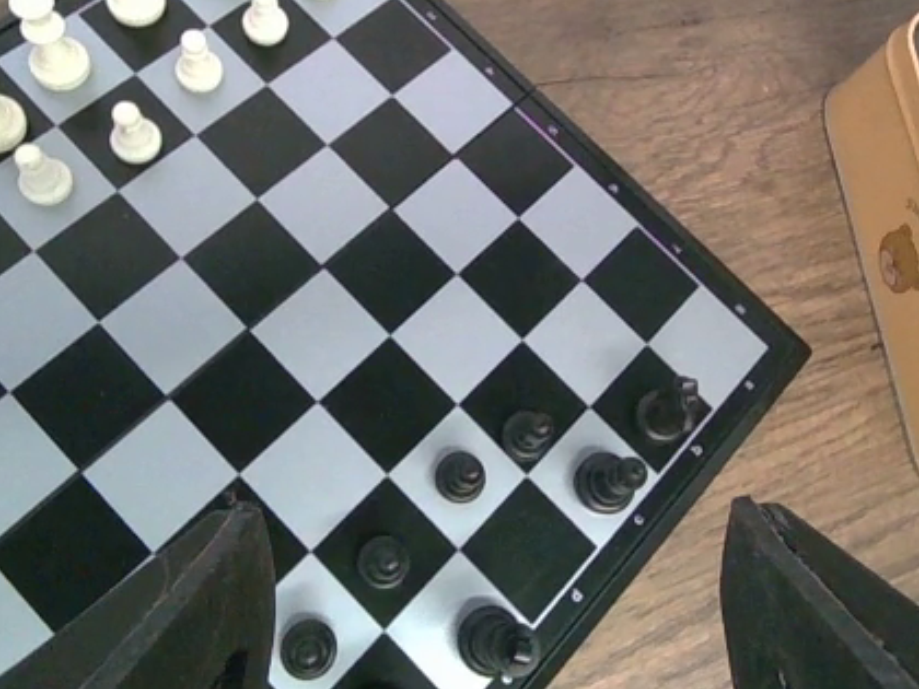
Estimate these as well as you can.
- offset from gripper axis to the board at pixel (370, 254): left by 4.3 cm, down by 5.4 cm
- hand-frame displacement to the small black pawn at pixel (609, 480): right by 3.5 cm, down by 10.7 cm, forward by 14.0 cm
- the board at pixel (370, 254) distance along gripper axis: 19.1 cm
